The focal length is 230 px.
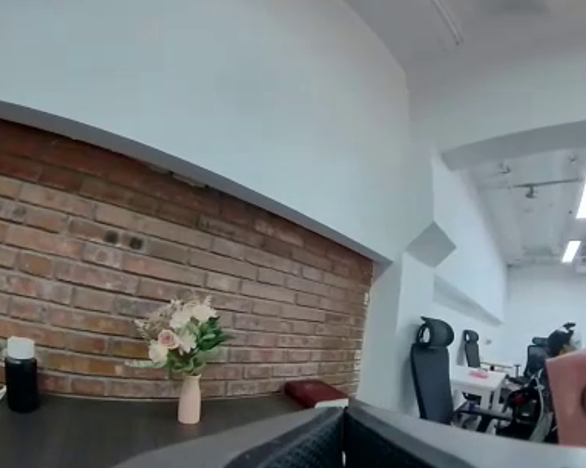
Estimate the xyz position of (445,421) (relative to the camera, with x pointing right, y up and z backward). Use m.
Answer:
(0.769, -0.946, -0.759)

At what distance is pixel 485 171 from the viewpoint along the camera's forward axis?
7.403ft

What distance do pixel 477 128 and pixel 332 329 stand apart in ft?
4.560

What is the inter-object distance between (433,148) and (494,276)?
3.261 metres

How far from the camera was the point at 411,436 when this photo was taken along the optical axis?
52 millimetres

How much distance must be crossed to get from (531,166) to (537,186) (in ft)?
1.386

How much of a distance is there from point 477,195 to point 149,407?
3.781m

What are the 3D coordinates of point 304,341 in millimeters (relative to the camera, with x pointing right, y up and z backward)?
(37, -440, -881)

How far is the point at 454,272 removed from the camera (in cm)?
166.3

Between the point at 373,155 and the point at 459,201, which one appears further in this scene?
the point at 459,201

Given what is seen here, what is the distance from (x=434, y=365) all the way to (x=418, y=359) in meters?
0.202

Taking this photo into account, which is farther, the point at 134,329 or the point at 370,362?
the point at 370,362

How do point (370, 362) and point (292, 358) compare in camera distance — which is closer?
point (292, 358)

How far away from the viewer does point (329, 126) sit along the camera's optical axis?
97.8cm

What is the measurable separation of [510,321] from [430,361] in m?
4.864

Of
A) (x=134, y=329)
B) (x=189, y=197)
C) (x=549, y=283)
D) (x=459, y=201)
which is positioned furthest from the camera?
(x=549, y=283)

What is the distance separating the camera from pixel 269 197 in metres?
0.757

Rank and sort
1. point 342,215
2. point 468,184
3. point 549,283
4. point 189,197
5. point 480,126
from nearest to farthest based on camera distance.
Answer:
point 189,197, point 342,215, point 480,126, point 468,184, point 549,283

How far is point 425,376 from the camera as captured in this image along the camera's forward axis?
2.648ft

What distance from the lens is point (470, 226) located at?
7.173ft

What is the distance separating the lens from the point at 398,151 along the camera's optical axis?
51.74 inches

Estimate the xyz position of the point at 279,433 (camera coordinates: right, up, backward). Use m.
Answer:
(-0.008, -0.072, -0.065)

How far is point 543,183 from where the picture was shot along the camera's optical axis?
1.903m
